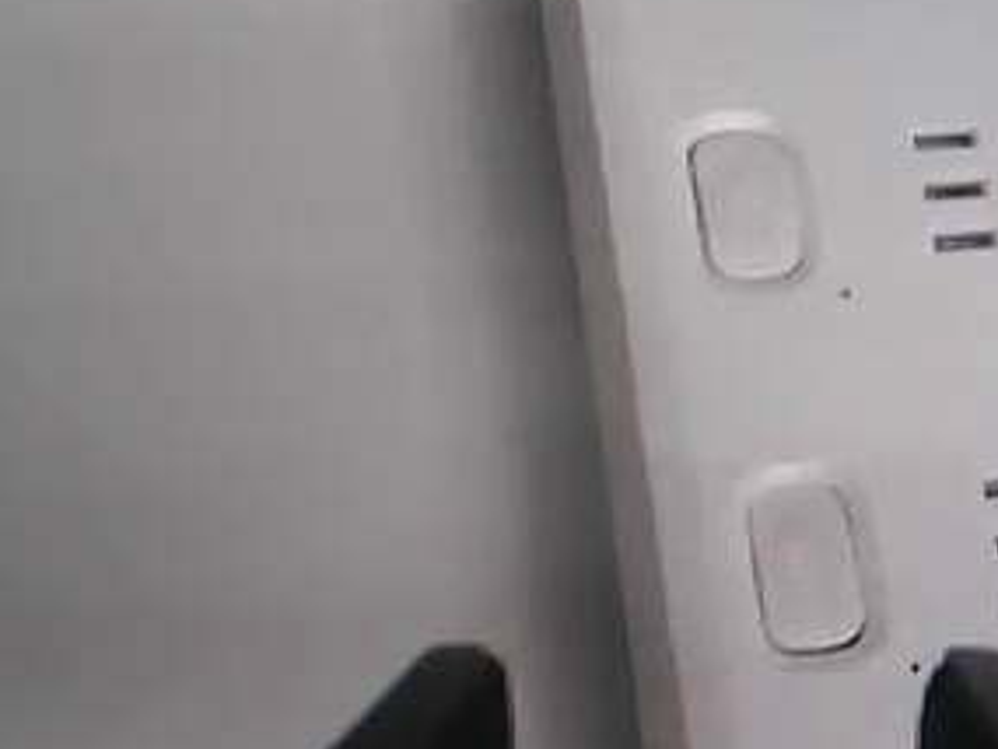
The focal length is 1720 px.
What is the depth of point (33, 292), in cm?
20.3
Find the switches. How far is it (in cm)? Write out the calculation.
Position in the image: (810, 568)
Edges: (795, 480), (819, 653)
Span in pixels = sqrt((819 - 795)^2 + (653 - 480)^2) = 175 px
Physical span ≈ 1.8 cm
Depth = focal length * physical span / span in pixels = 1720 * 1.8 / 175 = 17.7 cm
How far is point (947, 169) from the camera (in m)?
0.200
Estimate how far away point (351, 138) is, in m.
0.217
